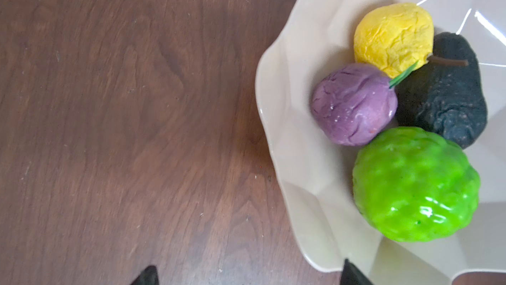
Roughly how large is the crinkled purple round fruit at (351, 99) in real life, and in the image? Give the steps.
Physical span ≈ 5.2 cm
Edges: (329, 75), (380, 130)
Span in the image = √((380 - 329)² + (130 - 75)²) = 75 px
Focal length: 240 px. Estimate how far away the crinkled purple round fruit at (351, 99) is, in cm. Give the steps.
Depth = focal length × physical span / span in the image = 240 × 5.2 / 75 = 16.6 cm
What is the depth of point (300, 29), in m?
0.17
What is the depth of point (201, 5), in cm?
20.2
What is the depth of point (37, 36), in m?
0.17
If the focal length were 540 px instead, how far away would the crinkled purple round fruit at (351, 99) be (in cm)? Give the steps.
Depth = focal length × physical span / span in the image = 540 × 5.2 / 75 = 37.4 cm
